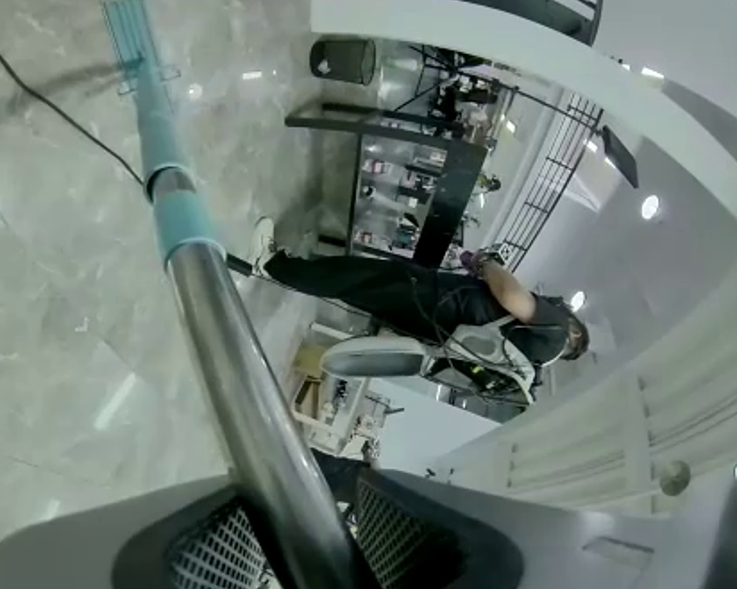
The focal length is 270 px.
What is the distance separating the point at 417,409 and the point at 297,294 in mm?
3449

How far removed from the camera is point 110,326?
0.528m

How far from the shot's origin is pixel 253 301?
135.6 centimetres

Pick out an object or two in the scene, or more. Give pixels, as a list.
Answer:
- pole [256, 426]

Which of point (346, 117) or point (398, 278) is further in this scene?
point (346, 117)

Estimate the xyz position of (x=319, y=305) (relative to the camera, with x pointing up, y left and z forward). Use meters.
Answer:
(-0.103, 0.499, 2.733)

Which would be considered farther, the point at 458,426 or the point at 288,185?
the point at 458,426

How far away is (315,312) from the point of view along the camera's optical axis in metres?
2.681

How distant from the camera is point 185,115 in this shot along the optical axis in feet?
1.992

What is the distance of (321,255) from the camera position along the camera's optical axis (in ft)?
6.998

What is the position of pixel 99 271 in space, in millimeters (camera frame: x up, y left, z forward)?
(89, 647, 473)

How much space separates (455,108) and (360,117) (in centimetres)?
476.0

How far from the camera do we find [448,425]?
4.451m

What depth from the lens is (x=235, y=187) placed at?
0.941 meters

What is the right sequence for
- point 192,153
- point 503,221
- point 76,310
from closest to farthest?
point 76,310 → point 192,153 → point 503,221

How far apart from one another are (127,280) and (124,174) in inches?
11.09

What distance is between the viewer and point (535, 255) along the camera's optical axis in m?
7.506

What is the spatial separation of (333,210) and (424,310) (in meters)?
1.187
